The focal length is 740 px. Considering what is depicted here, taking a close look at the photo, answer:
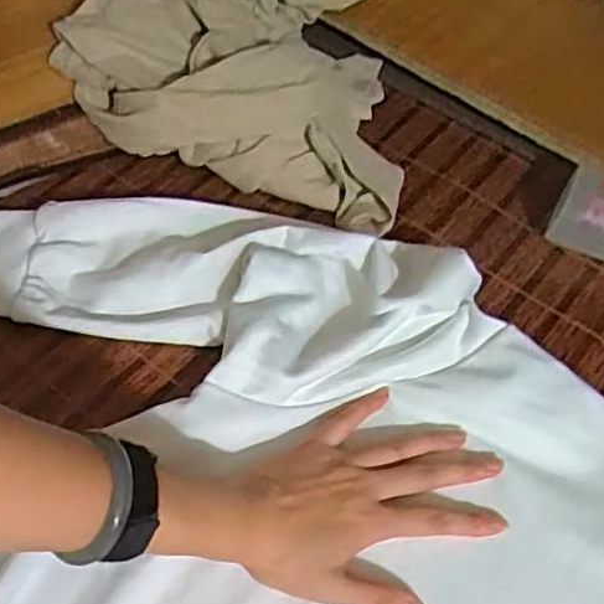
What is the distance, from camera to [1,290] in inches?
21.00

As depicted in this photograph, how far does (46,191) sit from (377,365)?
317 millimetres

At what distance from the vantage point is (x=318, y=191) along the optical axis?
2.087 ft

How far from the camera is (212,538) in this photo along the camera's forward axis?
0.406 meters

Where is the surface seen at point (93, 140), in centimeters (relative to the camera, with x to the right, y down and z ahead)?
(-18.5, -13.9, 65.1)

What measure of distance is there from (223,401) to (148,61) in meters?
0.294

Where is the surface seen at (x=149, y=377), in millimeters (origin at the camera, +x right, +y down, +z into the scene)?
(-112, 56, 526)

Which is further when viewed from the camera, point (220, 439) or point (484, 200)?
point (484, 200)

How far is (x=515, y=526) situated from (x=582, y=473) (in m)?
0.062

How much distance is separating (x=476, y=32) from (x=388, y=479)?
0.468 meters

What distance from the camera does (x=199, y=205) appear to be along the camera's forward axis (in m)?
0.612

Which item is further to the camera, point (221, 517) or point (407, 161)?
point (407, 161)

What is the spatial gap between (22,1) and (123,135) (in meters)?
0.190

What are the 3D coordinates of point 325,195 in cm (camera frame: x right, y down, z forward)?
(1.5, -8.4, 63.2)

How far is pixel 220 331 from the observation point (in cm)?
53.5

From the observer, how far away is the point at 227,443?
0.493m

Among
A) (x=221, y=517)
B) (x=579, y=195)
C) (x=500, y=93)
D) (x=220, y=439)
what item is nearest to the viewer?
(x=221, y=517)

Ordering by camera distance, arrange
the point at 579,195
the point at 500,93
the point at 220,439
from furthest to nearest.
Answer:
the point at 500,93 → the point at 579,195 → the point at 220,439

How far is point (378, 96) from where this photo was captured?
2.341 feet

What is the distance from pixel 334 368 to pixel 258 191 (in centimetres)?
18.6

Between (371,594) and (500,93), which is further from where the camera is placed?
(500,93)

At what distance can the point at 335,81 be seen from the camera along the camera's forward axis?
2.066ft

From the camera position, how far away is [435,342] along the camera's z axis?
549 millimetres
